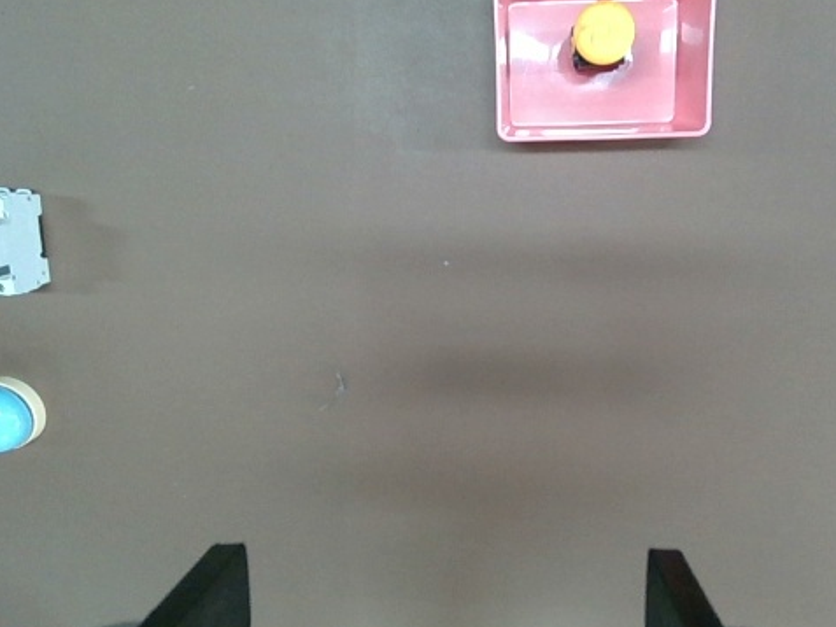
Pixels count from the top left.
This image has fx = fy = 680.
To line the pink bin at pixel x=659, y=93 up with the gripper, the robot's other arm would have to move it in this image to the left.
From the camera's view, the hand is located, with respect to the yellow cap at pixel x=605, y=23, on the left.
